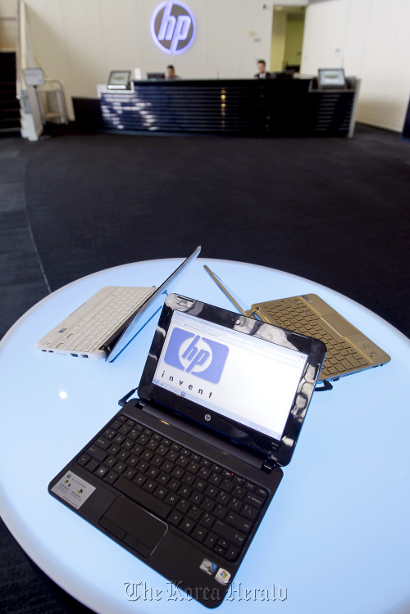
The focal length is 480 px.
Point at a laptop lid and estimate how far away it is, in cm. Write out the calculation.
Pixel: (233, 376)
Edges: (154, 336), (305, 413)
Size in pixels = sqrt((305 - 154)^2 + (413 - 336)^2) = 169 px
Real size ≈ 23.5 cm
Distance from the camera = focal length * real size / size in pixels = 480 * 23.5 / 169 = 66.7 cm
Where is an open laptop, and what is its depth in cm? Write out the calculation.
Pixel: (319, 327)
Edges: (204, 267), (381, 365)
Size in pixels = sqrt((381 - 204)^2 + (365 - 267)^2) = 202 px
Real size ≈ 36.6 cm
Distance from the camera = focal length * real size / size in pixels = 480 * 36.6 / 202 = 87.0 cm
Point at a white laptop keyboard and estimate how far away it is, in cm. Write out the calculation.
Pixel: (97, 319)
Edges: (43, 345), (152, 287)
Size in pixels = sqrt((152 - 43)^2 + (345 - 287)^2) = 123 px
Real size ≈ 22.7 cm
Distance from the camera = focal length * real size / size in pixels = 480 * 22.7 / 123 = 88.6 cm
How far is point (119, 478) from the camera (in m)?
0.620
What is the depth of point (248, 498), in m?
0.595
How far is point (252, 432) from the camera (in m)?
0.644
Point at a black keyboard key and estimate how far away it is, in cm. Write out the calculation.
Pixel: (143, 497)
Edges: (116, 480), (168, 513)
Size in pixels = sqrt((168 - 116)^2 + (513 - 480)^2) = 62 px
Real size ≈ 7.6 cm
Distance from the camera = focal length * real size / size in pixels = 480 * 7.6 / 62 = 58.8 cm
